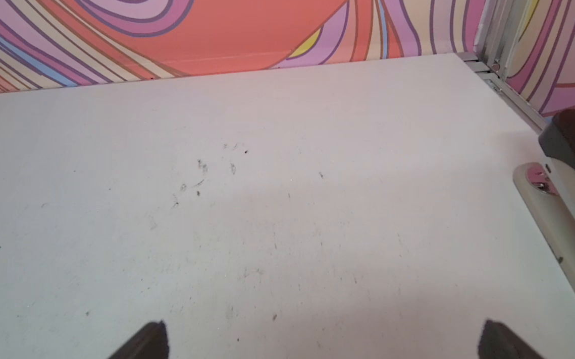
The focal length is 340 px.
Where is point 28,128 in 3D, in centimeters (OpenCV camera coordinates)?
(-25.6, -5.0, 36.4)

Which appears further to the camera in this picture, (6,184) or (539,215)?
(6,184)

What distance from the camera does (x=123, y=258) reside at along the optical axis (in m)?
0.243

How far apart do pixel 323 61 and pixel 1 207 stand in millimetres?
355

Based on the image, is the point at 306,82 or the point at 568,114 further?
the point at 306,82

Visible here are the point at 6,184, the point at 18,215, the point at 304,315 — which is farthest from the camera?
the point at 6,184

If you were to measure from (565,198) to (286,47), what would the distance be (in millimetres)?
342

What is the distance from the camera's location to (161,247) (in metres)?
0.246

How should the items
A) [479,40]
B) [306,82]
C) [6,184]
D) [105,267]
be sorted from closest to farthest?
[105,267], [6,184], [306,82], [479,40]

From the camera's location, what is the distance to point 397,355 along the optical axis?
181mm

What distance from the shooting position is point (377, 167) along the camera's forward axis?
281 mm

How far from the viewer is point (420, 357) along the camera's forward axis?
179mm

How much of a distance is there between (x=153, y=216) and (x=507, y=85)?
438 mm

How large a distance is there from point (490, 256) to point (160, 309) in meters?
0.207

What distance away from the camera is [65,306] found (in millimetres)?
223

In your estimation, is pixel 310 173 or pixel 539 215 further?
pixel 310 173

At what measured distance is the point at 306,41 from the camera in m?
0.432

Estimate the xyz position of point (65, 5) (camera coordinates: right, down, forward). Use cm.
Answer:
(-25.0, -18.7, 39.9)

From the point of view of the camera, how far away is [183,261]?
0.775 feet

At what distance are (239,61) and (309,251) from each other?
0.977 ft

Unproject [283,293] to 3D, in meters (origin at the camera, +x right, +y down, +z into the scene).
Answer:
(-0.001, 0.063, 0.212)

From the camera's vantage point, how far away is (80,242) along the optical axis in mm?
256

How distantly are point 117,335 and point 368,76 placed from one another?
0.326 metres
